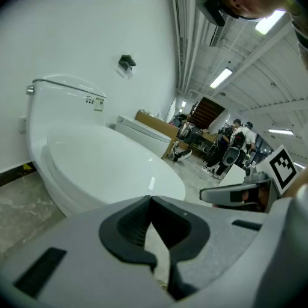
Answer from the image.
the spot at pixel x=217, y=177 range from camera: 6.9 feet.
the spot at pixel x=184, y=143 depth (from camera): 13.0 feet.
the spot at pixel x=192, y=103 vs the spot at pixel x=149, y=73 farther: The spot at pixel x=192, y=103.
camera depth of the spot at pixel x=212, y=170: 7.8 feet.
sensor-to-spot at pixel x=190, y=127 distance: 13.4 feet.
sensor-to-spot at pixel x=110, y=99 distance: 2.7 feet.
